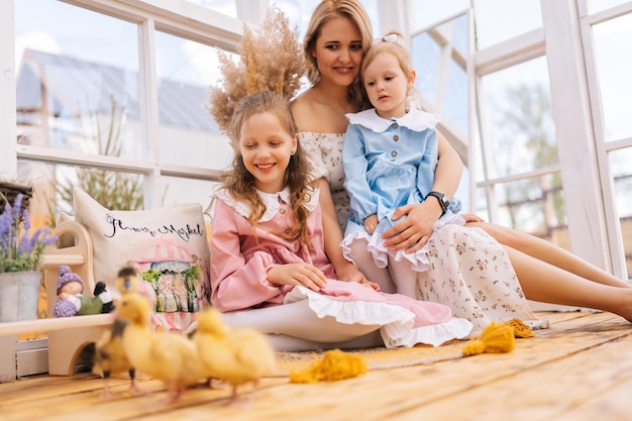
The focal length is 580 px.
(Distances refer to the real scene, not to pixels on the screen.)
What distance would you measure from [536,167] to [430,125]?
2.41 feet

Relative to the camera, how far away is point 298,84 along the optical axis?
220 cm

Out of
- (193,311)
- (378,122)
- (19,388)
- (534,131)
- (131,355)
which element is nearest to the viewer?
(131,355)

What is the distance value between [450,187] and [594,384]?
106 centimetres

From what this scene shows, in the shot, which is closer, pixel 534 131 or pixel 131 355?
pixel 131 355

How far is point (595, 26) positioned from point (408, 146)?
0.97 metres

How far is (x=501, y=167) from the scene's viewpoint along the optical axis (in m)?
2.63

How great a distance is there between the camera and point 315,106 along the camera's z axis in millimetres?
2160

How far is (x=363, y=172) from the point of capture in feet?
6.42

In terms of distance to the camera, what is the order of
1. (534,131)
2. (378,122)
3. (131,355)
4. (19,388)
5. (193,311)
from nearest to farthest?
(131,355), (19,388), (193,311), (378,122), (534,131)

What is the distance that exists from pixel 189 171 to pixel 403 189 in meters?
0.77

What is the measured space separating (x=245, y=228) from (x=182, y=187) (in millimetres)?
522

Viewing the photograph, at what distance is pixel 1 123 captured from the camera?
163 cm

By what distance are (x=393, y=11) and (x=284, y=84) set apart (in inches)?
42.4

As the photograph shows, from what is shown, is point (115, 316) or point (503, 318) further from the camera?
point (503, 318)

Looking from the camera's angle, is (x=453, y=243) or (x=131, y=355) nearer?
(x=131, y=355)

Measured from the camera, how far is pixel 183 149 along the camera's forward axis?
2.20 m

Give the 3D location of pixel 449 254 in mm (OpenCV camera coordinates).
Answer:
(396, 132, 1729)

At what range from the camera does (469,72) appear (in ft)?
8.73

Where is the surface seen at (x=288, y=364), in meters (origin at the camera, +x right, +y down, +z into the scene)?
(-0.06, 0.35, 1.33)

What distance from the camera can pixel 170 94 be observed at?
2215 millimetres

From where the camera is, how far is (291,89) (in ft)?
7.17

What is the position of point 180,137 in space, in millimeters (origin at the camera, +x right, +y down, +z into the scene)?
(-512, -274, 2201)
